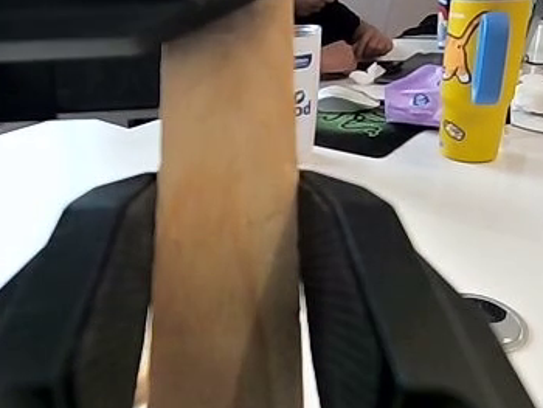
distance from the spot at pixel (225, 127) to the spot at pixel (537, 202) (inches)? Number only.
20
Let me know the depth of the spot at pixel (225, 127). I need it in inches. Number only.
3
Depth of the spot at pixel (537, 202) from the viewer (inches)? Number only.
21
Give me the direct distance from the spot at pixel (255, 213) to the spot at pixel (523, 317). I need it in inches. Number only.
13
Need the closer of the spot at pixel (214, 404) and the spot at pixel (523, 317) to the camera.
spot at pixel (214, 404)
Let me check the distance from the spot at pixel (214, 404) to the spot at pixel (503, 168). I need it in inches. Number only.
24
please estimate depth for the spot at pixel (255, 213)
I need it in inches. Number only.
3
